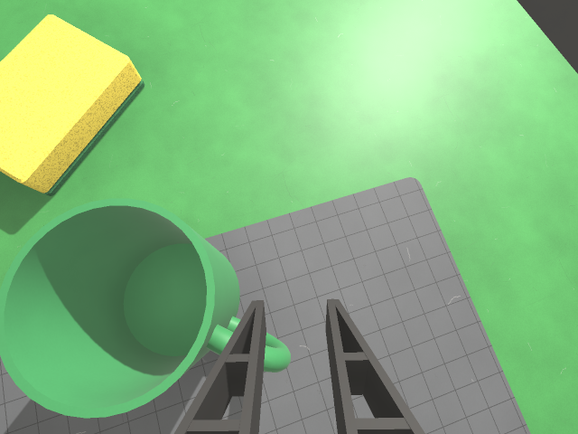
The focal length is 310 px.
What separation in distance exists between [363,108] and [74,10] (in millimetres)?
255

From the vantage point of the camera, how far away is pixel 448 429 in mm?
198

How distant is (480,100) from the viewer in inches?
10.33

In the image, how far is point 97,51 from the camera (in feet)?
0.72

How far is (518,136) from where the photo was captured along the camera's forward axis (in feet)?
0.84

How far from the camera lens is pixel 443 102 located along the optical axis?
260 millimetres

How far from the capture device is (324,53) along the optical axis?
26.5cm

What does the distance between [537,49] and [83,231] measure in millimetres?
376

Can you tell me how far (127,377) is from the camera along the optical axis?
14.3cm

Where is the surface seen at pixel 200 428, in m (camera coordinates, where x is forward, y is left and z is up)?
(0.071, 0.020, -0.048)

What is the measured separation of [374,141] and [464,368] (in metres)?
0.17

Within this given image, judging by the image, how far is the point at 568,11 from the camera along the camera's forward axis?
0.38 m

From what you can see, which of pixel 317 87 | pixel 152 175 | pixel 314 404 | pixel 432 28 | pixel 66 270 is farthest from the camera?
pixel 432 28

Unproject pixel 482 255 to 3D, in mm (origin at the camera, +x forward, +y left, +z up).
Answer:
(230, -142, -28)

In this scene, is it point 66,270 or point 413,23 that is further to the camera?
point 413,23

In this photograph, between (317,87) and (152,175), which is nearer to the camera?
(152,175)

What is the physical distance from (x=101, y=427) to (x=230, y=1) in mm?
331
